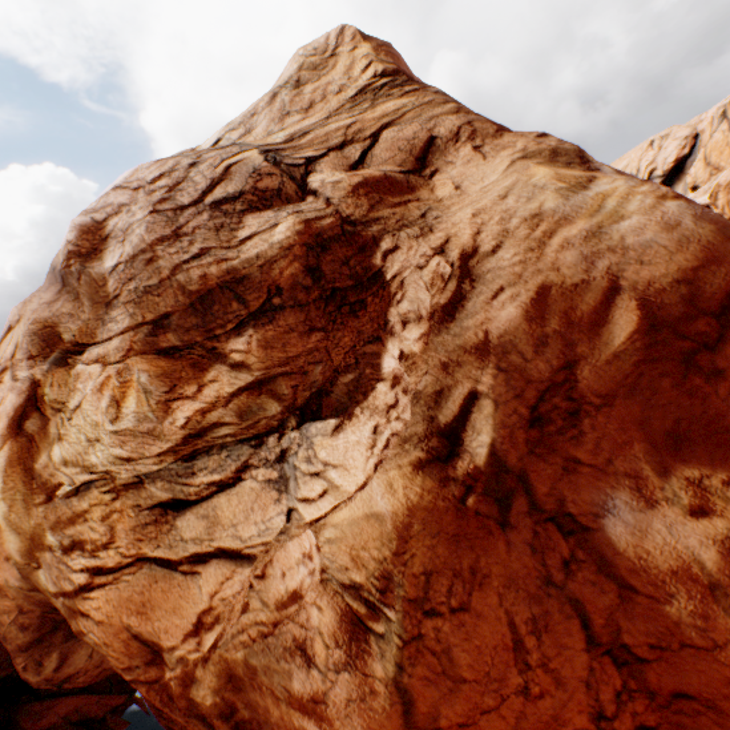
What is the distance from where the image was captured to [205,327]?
11.9 m

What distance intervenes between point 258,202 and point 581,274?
9.20 meters

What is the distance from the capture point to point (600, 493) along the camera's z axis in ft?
27.7

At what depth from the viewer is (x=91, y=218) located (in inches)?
552

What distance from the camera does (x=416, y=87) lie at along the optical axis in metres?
16.4

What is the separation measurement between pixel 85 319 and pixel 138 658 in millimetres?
9616

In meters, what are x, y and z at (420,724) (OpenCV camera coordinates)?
(1.01, 6.46, 7.68)

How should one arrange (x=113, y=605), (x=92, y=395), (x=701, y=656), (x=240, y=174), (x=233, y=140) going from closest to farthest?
(x=701, y=656) → (x=113, y=605) → (x=92, y=395) → (x=240, y=174) → (x=233, y=140)

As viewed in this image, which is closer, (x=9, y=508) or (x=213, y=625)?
(x=213, y=625)

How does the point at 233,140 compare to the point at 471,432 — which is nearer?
the point at 471,432

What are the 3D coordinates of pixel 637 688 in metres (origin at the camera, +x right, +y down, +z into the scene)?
(5.06, 5.99, 7.91)

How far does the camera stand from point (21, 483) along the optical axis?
1231 cm

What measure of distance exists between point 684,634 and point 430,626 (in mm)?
4624

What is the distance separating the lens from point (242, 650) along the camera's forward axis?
29.3ft

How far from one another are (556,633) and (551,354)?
5.29 meters

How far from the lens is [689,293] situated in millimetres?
8182

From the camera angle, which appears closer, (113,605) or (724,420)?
(724,420)

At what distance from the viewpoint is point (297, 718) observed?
8511mm

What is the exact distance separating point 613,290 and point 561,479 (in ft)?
13.0

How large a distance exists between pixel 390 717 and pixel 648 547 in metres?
5.70

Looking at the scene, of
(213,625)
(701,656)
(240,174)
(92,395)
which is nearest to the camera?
(701,656)

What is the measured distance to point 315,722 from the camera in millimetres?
8205

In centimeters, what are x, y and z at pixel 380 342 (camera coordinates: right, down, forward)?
(39, -57, 1047)
